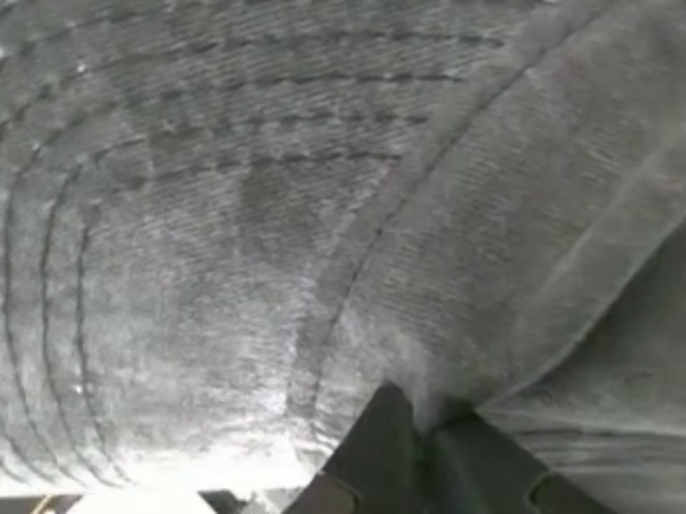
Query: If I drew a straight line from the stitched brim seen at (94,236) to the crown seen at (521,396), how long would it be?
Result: ~6.8cm
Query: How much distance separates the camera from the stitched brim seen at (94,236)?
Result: ~10.7cm
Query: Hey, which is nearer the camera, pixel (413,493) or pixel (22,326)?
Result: pixel (413,493)
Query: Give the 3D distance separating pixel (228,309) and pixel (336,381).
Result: ~2.0cm
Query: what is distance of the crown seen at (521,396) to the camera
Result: ~9.7cm
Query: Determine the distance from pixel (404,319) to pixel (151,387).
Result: ~4.5cm
